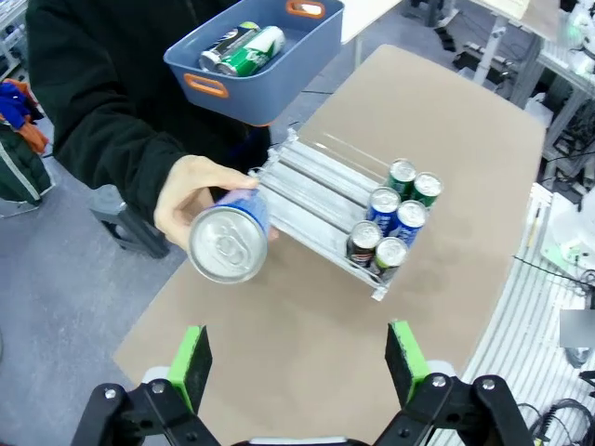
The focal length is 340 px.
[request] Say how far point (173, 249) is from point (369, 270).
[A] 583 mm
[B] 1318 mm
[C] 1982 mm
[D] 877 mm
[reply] B
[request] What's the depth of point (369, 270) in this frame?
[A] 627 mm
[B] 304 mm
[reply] A
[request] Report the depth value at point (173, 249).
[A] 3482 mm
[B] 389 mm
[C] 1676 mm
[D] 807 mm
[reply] C
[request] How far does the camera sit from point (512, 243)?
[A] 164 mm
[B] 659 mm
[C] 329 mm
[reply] B
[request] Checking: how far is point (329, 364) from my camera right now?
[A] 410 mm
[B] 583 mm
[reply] B
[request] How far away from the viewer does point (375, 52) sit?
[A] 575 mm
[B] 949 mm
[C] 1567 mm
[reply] B
